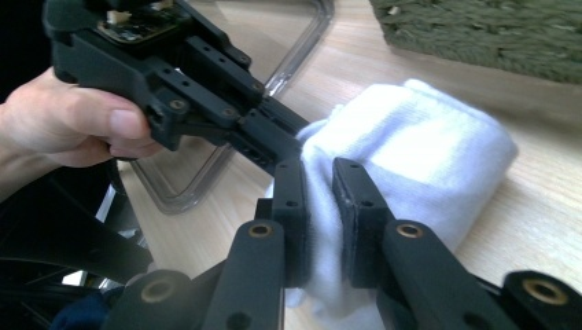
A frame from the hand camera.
Find the distance between the sock located at (412, 171) and the camera. Report lengths in m. Roughly is fine.
Answer:
0.08 meters
Seen from the camera, which is farther off, the spot at pixel (81, 157) or the spot at pixel (36, 216)?
Answer:
the spot at pixel (36, 216)
The spot at pixel (76, 72) closer than the spot at pixel (415, 54)? Write 1 for yes and 0 for no.
Answer:
1
Please tell me whether the spot at pixel (564, 244) or the spot at pixel (379, 216) is farther from the camera.
Answer:
the spot at pixel (564, 244)
Checking: how far is the spot at pixel (529, 123) from my camera right now, in m? Roughly is fine.
Answer:
0.12 meters
